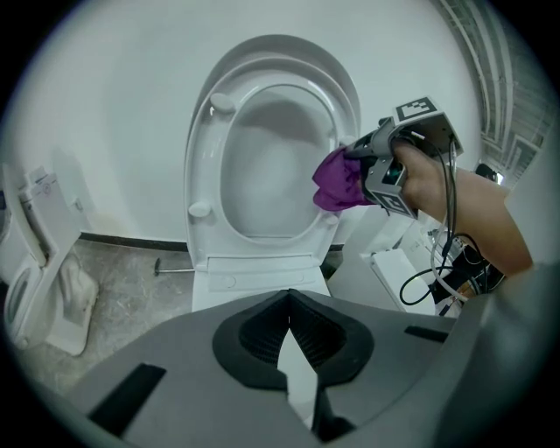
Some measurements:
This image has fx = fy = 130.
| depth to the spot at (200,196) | 23.5 cm |
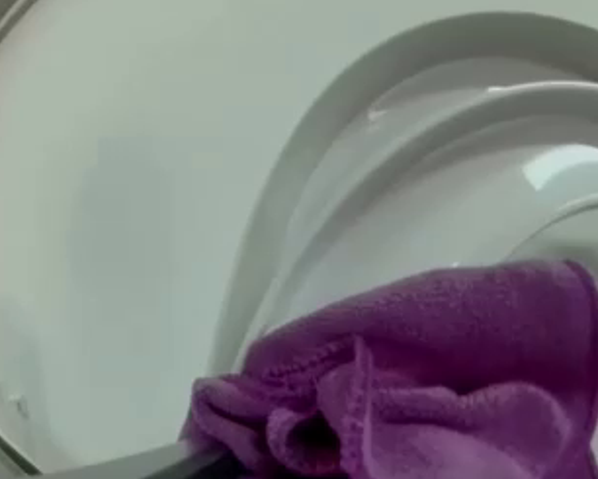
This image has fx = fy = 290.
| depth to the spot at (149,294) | 59.3 cm |
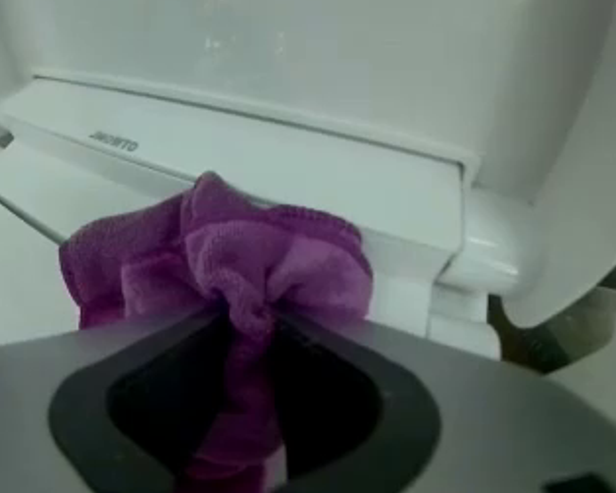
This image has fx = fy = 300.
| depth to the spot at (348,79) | 12.1 cm |
